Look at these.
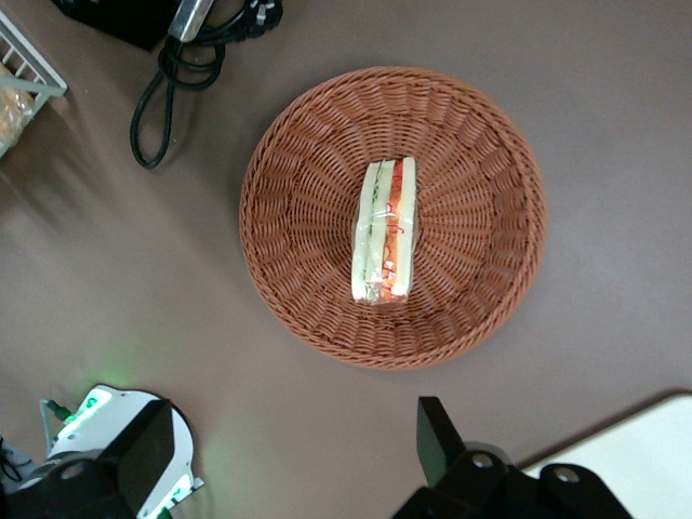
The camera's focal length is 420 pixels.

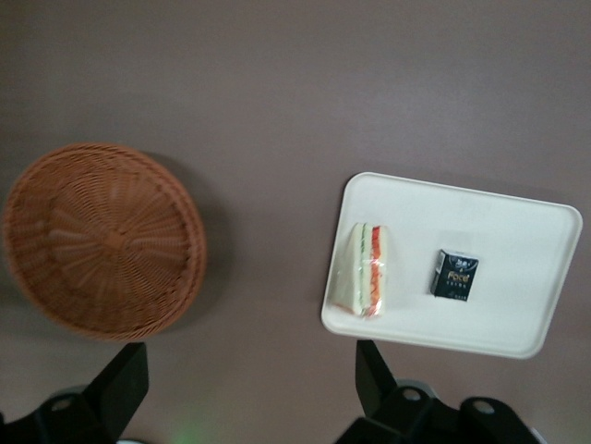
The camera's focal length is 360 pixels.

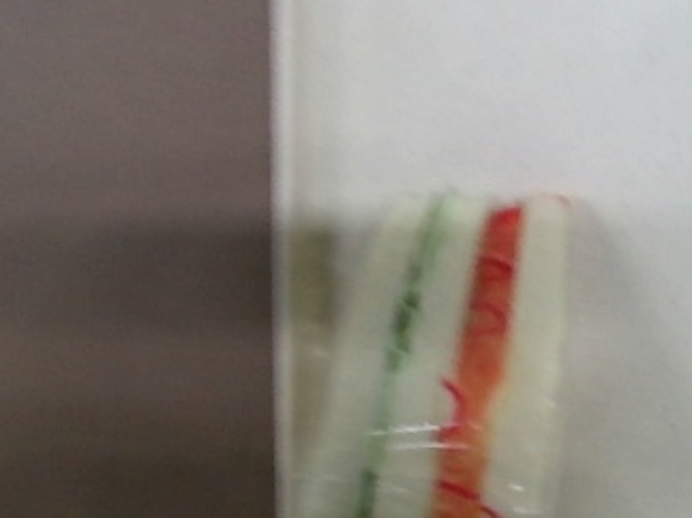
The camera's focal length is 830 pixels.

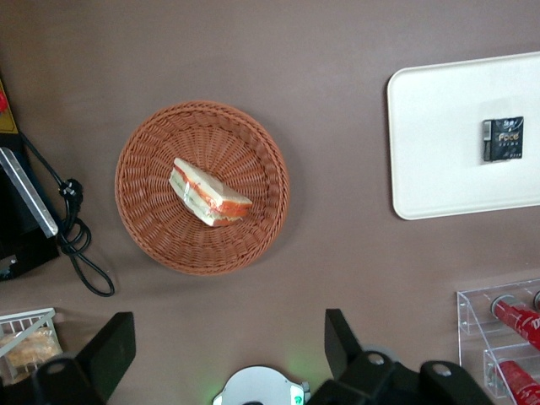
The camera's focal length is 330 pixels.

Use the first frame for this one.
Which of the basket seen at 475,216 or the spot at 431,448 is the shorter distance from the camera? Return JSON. {"answer": "spot at 431,448"}
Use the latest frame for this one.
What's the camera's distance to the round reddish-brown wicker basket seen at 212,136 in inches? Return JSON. {"answer_in": 22.3}
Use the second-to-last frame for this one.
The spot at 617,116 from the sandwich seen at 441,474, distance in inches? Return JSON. {"answer_in": 4.1}
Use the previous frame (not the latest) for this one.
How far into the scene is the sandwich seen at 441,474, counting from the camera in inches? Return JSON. {"answer_in": 6.3}
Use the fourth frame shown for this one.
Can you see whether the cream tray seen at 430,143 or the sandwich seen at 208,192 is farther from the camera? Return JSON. {"answer": "cream tray"}
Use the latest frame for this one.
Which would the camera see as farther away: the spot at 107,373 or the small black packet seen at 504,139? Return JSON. {"answer": "small black packet seen at 504,139"}
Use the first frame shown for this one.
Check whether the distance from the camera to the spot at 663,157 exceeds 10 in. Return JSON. {"answer": true}
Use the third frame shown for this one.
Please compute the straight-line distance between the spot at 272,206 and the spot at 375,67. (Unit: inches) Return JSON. {"answer_in": 1.9}
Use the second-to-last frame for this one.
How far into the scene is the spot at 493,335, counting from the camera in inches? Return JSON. {"answer_in": 7.1}
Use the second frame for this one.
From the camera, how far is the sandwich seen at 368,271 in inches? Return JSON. {"answer_in": 21.8}
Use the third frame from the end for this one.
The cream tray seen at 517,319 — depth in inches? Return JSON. {"answer_in": 23.6}
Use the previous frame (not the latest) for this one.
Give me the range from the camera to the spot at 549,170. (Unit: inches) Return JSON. {"answer_in": 8.4}
